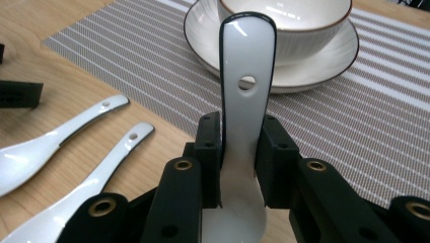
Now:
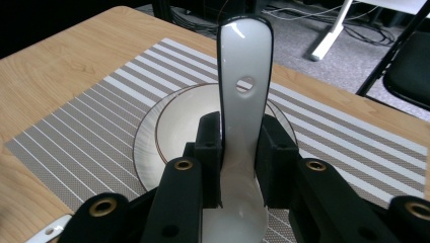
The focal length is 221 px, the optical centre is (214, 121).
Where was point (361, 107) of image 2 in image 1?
[409, 16]
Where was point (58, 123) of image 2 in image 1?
[93, 25]
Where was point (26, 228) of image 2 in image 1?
[80, 106]
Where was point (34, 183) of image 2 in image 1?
[80, 73]
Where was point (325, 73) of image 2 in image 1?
hidden
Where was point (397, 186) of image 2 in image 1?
out of view
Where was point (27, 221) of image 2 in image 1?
[80, 101]
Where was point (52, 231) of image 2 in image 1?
[108, 105]
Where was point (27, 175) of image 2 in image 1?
[71, 66]
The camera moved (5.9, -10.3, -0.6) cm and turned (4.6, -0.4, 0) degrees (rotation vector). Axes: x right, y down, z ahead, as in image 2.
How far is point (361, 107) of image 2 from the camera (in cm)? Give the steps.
Same point in image 1: (409, 16)
Lens distortion: small
With the camera's turn undone = (409, 16) rotated by (-4.6, 0.4, 0) degrees = (405, 36)
Parallax in y = 36 − 107 = -71 px
Pixels from centre = 36 − 121 = -85 px
Depth = (focal length × move down − pixels from centre × move ahead) / parallax = (221 × (-10.3) − (-85) × (-0.6)) / (-71) = (-2276.3 − 51) / (-71) = -2327.3 / (-71) = 32.8 cm
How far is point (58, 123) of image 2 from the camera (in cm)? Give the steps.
Same point in image 1: (93, 25)
Lens distortion: small
With the camera's turn undone = (93, 25) rotated by (-4.6, 0.4, 0) degrees = (99, 46)
Parallax in y = 46 − 123 = -77 px
Pixels from centre = 46 − 121 = -75 px
Depth = (focal length × move down − pixels from centre × move ahead) / parallax = (221 × (-10.3) − (-75) × (-0.6)) / (-77) = (-2276.3 − 45) / (-77) = -2321.3 / (-77) = 30.1 cm
